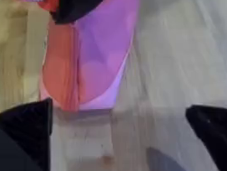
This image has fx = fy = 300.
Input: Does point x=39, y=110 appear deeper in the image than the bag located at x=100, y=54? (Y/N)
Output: N
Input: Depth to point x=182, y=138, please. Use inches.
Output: ~12.6 inches
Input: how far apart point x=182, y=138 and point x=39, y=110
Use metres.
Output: ~0.191 metres
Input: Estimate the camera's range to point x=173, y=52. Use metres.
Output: ~0.380 metres
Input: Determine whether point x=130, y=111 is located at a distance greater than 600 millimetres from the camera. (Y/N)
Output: N
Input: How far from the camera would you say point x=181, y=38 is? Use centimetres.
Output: ~39.4 centimetres
